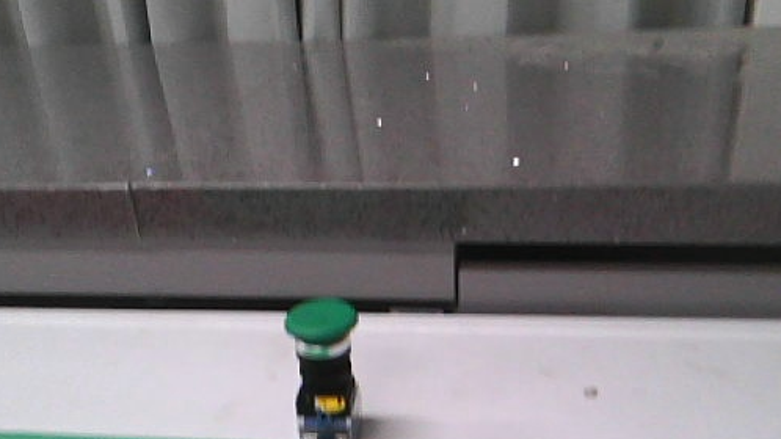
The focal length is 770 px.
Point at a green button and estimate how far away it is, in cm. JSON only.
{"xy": [322, 320], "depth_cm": 39.7}
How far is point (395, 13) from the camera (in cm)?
100.2
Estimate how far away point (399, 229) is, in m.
0.523
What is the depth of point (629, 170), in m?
0.515
